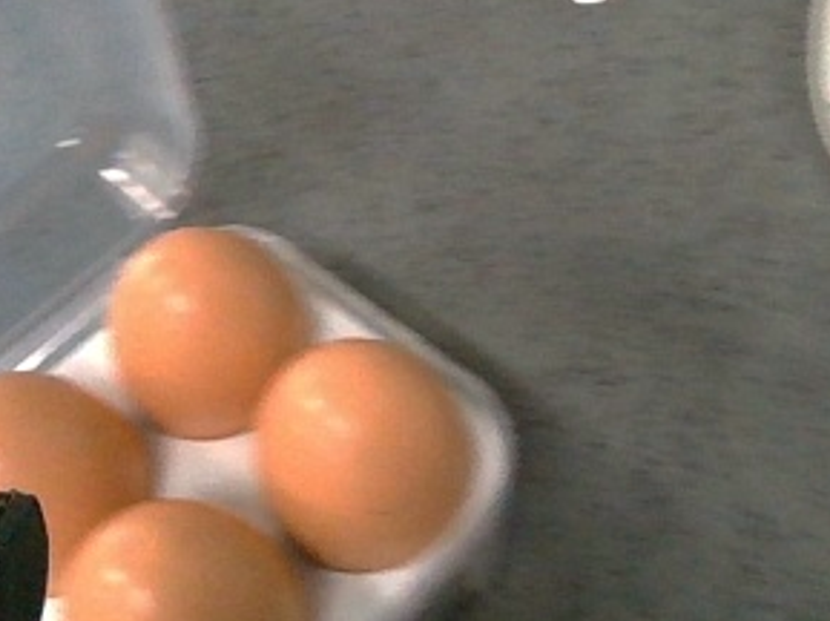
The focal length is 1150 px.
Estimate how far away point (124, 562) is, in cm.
19.0
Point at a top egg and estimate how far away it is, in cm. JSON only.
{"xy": [208, 317], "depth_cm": 23.1}
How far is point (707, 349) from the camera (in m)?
0.274
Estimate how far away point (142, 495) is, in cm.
22.9
